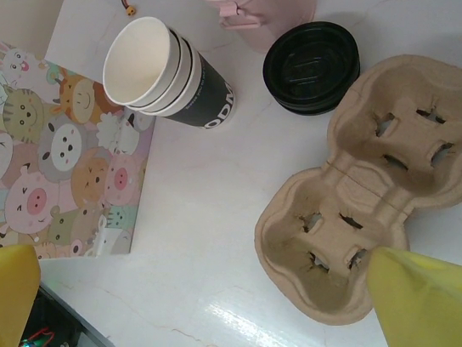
Is the bare cardboard carrier lost if only the left half of the frame is kept?
1: no
2: yes
Answer: 2: yes
A person stands in front of the camera, facing it. Which of their hands, left or right, is farther from the bare cardboard carrier?
1: right
2: left
Answer: 1: right
